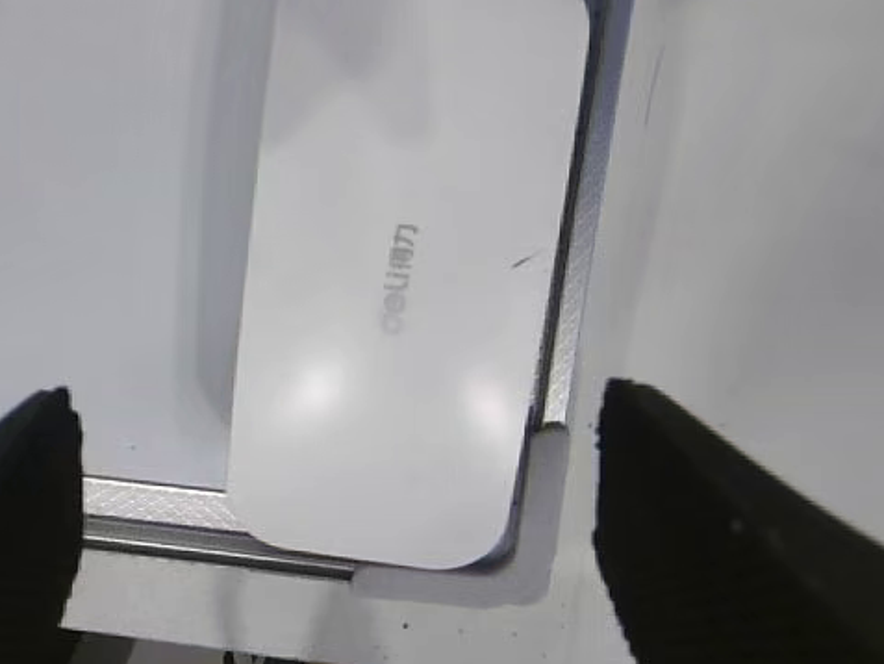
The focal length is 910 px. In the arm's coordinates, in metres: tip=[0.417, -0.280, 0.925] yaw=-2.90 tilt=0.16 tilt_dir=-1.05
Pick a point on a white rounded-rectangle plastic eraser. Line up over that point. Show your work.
White rounded-rectangle plastic eraser: at (399, 253)
Where the gripper would land: (343, 296)
Gap right in the image ~ 0.011 m
Gap up in the image ~ 0.009 m
Image right, in the arm's axes = (cos(yaw), sin(yaw)) = (cos(-2.90), sin(-2.90)) = (-0.971, -0.239)
Image up, in the arm's axes = (-sin(yaw), cos(yaw)) = (0.239, -0.971)
Move = gap right * image right + gap up * image up = 0.011 * (-0.971, -0.239) + 0.009 * (0.239, -0.971) = (-0.009, -0.011) m
Goal = tip + move = (0.417, -0.280) + (-0.009, -0.011) = (0.408, -0.291) m
Length of the move = sqrt((-0.009)**2 + (-0.011)**2) = 0.014 m
Lined up before moving (within 0.02 m)? 0.014 < 0.02, so yes
